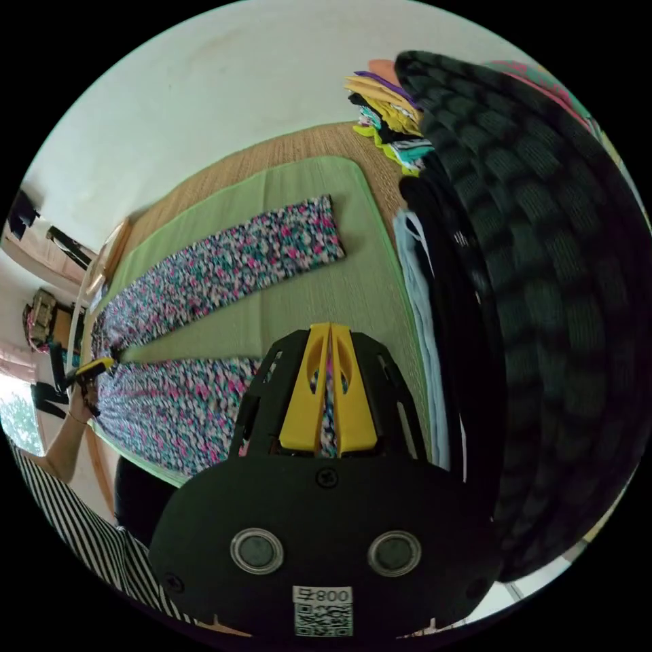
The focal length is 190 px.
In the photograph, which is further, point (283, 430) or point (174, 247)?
point (174, 247)

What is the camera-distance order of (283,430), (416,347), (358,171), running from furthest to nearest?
(358,171), (416,347), (283,430)

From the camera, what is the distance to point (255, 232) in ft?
0.993

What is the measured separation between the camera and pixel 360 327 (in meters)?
0.230

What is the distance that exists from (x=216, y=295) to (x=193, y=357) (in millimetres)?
112

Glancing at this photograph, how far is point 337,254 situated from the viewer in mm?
246

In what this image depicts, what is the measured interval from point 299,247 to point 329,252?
52mm

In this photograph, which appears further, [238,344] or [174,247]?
[174,247]

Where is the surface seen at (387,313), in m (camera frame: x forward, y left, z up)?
(0.227, -0.073, 0.022)

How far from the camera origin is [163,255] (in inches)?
14.99

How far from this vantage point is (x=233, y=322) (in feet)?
0.888

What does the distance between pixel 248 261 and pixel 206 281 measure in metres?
0.097

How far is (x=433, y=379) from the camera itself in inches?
7.63

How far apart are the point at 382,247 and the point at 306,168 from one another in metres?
0.287

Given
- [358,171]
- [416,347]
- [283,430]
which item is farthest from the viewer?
[358,171]

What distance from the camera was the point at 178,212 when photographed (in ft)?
1.386

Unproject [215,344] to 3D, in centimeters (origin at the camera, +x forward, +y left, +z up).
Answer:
(26.9, 17.5, -2.0)

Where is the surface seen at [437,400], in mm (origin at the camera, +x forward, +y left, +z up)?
(187, -123, -77)

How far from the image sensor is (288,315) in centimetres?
25.3

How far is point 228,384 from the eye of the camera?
0.247 metres

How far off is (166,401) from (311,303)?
0.326 meters

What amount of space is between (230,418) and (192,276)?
287 mm
